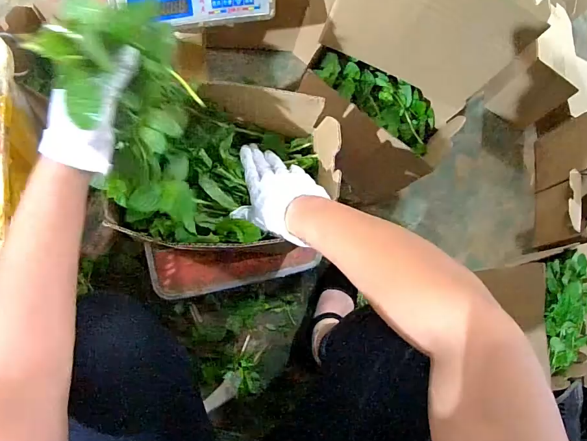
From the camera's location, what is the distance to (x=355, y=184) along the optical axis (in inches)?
29.20

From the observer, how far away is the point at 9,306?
0.212 metres

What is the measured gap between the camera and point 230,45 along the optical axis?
0.792m

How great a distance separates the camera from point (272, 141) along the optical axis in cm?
53.8

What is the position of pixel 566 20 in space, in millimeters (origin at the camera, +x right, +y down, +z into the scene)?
(698, -445, 706)

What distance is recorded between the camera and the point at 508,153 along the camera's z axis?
37.36 inches

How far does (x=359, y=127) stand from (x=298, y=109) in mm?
191

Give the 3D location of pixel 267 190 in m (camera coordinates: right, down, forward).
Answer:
(-0.030, -0.035, 0.469)

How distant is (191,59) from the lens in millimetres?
679

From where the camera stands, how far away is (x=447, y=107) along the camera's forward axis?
0.664 m

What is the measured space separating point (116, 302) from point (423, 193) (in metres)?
0.629

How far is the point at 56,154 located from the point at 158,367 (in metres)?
0.503

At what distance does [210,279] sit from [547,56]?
833mm

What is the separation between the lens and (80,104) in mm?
257

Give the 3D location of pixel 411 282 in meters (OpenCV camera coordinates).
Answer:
(0.094, 0.048, 0.301)

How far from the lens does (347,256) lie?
0.352 meters

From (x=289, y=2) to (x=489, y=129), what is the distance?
2.014 feet
